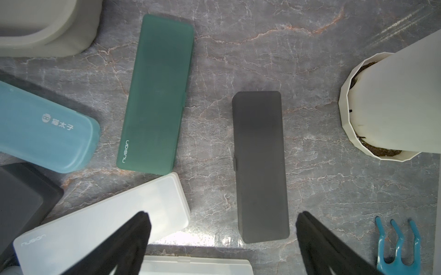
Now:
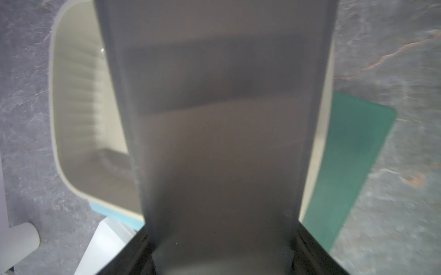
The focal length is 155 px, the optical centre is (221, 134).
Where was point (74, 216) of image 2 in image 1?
out of view
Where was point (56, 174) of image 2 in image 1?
out of view
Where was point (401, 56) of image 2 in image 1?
[268, 36]
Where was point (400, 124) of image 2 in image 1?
[269, 81]
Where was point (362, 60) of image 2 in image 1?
[247, 33]
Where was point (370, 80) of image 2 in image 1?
[252, 48]
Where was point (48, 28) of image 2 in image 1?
out of view
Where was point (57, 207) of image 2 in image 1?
out of view
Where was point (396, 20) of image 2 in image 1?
[265, 13]
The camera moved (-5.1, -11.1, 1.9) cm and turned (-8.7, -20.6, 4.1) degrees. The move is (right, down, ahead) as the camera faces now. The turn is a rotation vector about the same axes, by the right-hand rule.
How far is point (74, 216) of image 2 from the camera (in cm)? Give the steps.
Match in image 1: out of view, so can't triangulate
Depth ≈ 32.2 cm
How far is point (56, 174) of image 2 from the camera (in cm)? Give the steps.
Match in image 1: out of view, so can't triangulate
Depth ≈ 32.2 cm
